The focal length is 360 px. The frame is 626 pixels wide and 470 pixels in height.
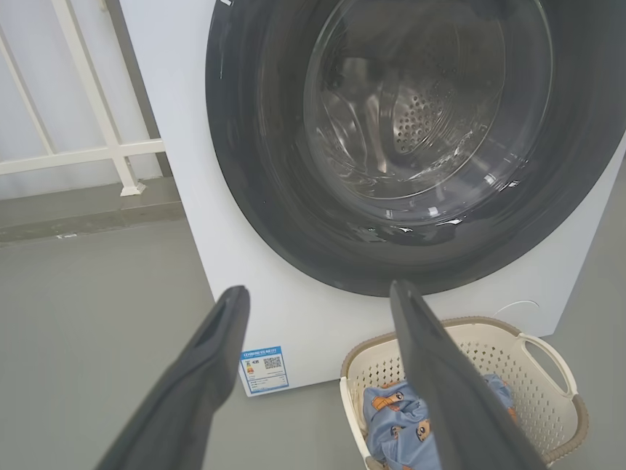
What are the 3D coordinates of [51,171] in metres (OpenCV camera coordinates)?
(-0.760, -0.185, 1.061)

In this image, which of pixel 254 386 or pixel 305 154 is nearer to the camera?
pixel 305 154

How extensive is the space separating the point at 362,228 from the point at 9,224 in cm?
105.7

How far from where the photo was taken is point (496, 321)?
0.540 m

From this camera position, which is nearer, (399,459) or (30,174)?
(399,459)

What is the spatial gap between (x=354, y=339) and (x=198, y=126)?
381 millimetres

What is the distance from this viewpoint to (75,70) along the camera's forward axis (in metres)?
0.903

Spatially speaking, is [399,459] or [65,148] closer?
[399,459]

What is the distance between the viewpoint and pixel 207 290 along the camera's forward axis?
841 mm

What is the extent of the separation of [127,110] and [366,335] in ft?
2.825

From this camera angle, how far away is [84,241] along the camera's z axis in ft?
3.524

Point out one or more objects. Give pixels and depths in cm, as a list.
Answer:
- clothes (399,431): 47.2 cm
- basket (555,411): 44.9 cm
- white railing (10,165): 98.2 cm
- door (258,157): 37.1 cm

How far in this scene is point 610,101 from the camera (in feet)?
1.271

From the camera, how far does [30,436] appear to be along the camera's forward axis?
586 millimetres

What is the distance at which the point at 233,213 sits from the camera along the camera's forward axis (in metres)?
0.420

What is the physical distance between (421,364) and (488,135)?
46.5 centimetres

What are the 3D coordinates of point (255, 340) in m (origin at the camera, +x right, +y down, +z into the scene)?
(-0.083, 0.153, 0.526)

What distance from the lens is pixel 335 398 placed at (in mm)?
600
